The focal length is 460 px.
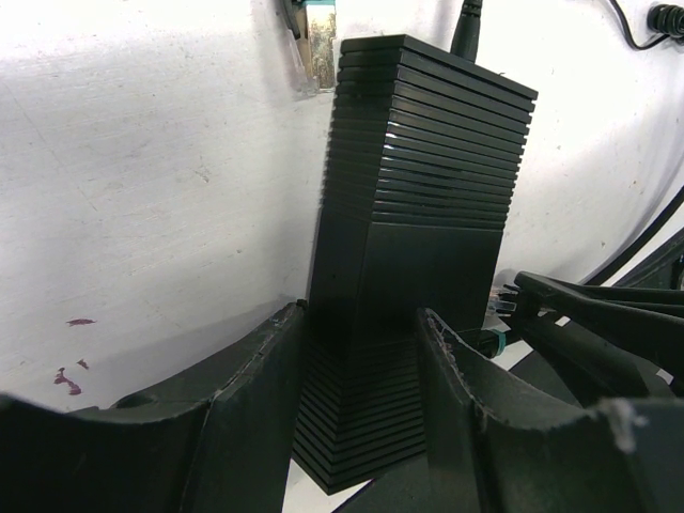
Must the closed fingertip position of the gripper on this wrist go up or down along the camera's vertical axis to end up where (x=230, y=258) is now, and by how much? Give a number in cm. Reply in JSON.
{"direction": "up", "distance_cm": 1.8}

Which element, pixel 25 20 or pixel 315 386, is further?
pixel 315 386

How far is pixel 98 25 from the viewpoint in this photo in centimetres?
10.5

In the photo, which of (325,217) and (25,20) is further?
(325,217)

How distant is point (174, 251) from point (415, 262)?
0.071 m

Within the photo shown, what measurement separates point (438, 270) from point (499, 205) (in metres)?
0.034

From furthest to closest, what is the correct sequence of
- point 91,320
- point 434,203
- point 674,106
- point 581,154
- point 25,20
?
1. point 674,106
2. point 581,154
3. point 434,203
4. point 91,320
5. point 25,20

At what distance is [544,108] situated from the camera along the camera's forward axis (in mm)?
205

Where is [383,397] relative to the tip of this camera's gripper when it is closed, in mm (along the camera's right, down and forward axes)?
(8, 28, 3)

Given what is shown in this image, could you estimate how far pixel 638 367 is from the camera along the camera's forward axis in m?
0.168

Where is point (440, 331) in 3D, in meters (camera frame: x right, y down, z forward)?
(0.025, 0.019, 0.115)

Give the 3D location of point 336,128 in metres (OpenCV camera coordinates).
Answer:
(-0.002, -0.039, 0.141)

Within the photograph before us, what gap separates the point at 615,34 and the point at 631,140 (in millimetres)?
66

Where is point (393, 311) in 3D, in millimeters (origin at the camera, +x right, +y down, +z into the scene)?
(17, 17, 146)

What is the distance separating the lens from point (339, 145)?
5.56 inches

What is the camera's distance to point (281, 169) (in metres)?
0.139

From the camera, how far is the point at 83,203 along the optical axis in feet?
0.369

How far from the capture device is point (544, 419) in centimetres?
5.9

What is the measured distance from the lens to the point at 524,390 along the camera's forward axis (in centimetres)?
7.9

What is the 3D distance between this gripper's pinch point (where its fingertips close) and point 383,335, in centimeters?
1.0

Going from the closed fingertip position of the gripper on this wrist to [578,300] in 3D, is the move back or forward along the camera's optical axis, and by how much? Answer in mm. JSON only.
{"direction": "forward", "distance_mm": 27}

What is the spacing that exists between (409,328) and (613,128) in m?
0.184

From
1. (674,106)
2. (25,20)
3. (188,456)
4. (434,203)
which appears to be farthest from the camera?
(674,106)

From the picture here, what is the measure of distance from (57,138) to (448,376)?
0.098 metres

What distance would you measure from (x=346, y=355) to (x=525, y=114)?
0.102 m

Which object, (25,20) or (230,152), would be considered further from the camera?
(230,152)

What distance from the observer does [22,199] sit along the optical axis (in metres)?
0.106
